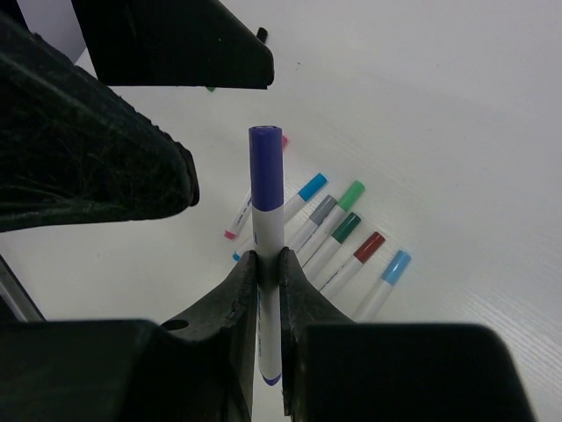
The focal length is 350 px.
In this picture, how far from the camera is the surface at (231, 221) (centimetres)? Around 36.0 cm.
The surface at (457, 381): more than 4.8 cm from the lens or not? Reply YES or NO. NO.
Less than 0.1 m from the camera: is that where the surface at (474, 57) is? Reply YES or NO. NO.
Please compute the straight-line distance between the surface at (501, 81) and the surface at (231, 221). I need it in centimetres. Around 28.5 cm.
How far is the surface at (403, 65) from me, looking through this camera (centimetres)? Around 34.1 cm.
